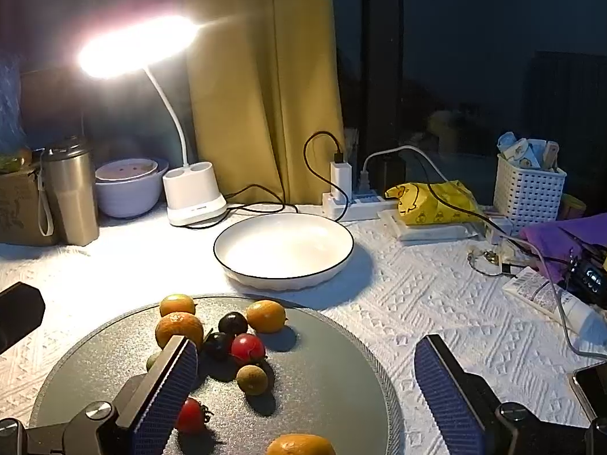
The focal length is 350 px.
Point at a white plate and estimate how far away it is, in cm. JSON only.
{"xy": [276, 250], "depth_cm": 47.7}
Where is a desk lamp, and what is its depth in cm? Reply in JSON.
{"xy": [130, 48], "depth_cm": 37.7}
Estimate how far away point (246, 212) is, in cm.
61.5
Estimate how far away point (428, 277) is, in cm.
41.9
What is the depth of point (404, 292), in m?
0.40
